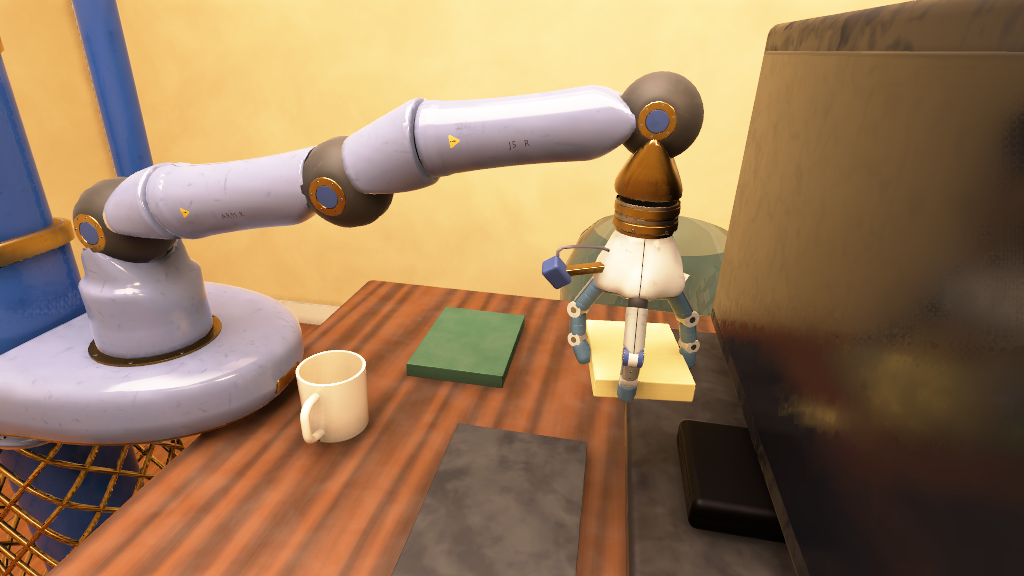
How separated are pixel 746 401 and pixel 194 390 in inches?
27.16

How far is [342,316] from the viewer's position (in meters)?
1.080

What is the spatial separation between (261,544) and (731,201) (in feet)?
6.317

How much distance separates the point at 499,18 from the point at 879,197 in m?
1.827

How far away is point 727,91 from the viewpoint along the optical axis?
1912mm

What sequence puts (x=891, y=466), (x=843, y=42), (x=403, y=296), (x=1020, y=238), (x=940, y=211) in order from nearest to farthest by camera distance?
(x=1020, y=238) < (x=940, y=211) < (x=891, y=466) < (x=843, y=42) < (x=403, y=296)

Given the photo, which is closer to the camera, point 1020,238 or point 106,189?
point 1020,238

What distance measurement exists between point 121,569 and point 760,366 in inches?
27.88

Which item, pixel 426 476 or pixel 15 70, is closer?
pixel 426 476

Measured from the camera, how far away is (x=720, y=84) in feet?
6.258

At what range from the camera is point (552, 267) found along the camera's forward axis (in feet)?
1.609

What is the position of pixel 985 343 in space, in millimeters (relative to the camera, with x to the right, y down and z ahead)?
(234, 27, 271)

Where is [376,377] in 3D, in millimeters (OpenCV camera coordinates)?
(-220, 145, 888)

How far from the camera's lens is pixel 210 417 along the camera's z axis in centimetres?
71.6

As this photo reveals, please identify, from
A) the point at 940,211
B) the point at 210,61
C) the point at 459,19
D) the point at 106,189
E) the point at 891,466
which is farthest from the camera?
the point at 210,61

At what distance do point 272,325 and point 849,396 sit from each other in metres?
0.739

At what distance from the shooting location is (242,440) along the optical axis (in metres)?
0.738

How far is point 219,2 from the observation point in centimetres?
210.8

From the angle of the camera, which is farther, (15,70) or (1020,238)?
(15,70)

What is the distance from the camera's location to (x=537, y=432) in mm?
775

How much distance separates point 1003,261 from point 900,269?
3.56 inches

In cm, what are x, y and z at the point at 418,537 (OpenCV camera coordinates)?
(-9.9, 26.5, 58.1)

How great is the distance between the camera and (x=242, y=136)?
231.0cm
